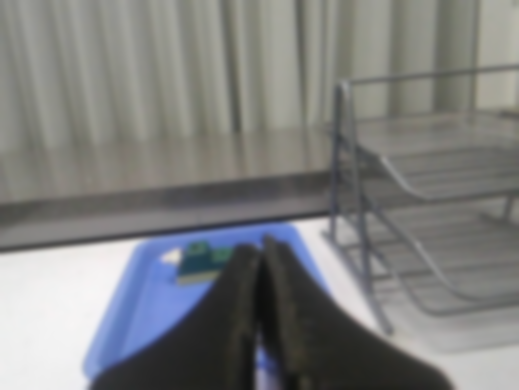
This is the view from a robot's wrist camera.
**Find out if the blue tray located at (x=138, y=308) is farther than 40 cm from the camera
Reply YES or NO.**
YES.

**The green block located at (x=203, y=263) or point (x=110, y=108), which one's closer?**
green block located at (x=203, y=263)

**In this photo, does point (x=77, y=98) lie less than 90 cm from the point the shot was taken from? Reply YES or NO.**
NO.

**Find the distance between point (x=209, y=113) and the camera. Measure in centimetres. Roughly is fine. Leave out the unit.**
124

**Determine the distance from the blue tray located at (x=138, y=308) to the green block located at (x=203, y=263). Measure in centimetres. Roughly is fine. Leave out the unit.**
10

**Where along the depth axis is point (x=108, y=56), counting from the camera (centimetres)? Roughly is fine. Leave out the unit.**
118

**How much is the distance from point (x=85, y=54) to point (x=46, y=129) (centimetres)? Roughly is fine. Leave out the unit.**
25

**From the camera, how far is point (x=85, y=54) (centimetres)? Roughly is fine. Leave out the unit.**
114

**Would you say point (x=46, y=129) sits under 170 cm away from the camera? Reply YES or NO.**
YES.

